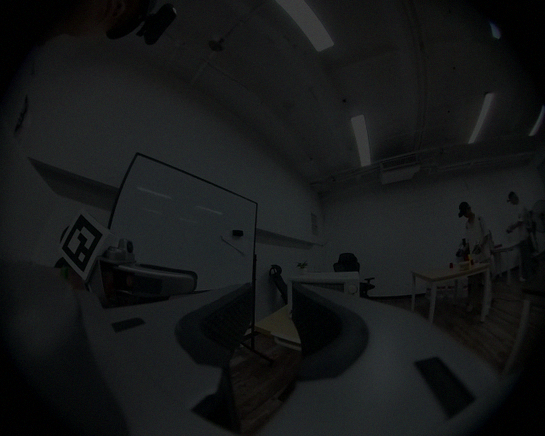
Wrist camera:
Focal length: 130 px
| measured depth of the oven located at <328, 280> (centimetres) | 63 |
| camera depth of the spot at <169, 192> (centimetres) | 73 |
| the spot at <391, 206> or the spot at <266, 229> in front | spot at <266, 229> |
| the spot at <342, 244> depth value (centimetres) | 313 |
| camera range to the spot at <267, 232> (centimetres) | 179 |
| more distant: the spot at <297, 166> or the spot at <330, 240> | spot at <330, 240> |
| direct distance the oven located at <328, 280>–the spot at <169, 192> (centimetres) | 115 |
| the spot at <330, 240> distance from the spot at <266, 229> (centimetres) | 244 |
